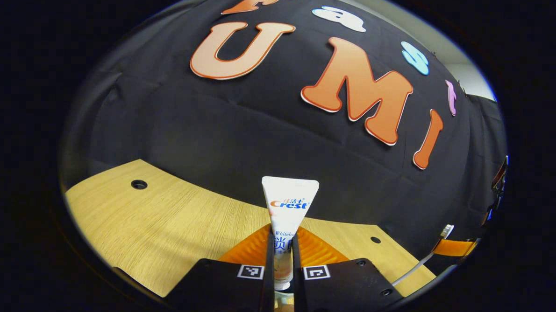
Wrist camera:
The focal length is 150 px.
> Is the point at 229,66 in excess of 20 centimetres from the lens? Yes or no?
yes
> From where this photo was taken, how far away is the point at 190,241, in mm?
Looks like 224 millimetres.
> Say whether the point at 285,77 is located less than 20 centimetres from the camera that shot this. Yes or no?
no
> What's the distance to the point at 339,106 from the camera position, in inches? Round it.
16 inches or so.
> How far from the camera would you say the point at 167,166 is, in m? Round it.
That's 0.42 metres.
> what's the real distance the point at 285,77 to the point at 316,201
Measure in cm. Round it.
They're about 46 centimetres apart.
